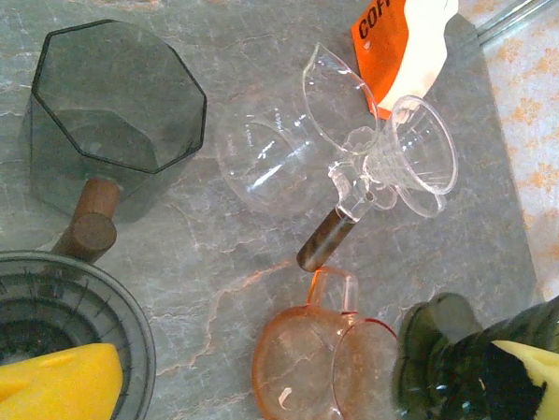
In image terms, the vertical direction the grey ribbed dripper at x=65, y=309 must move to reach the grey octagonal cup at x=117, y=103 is up.
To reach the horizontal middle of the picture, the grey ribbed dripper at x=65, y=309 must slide right.
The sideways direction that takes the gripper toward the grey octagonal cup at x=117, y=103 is left.
